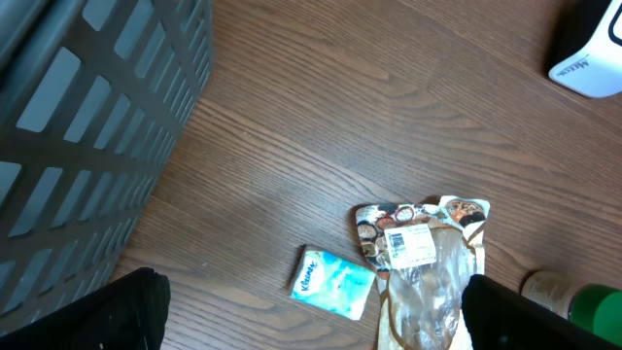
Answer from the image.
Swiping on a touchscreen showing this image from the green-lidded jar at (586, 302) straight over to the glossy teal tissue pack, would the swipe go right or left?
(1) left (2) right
1
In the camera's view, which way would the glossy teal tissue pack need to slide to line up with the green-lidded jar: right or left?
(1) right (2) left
1
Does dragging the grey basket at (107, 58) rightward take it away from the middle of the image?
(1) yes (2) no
2
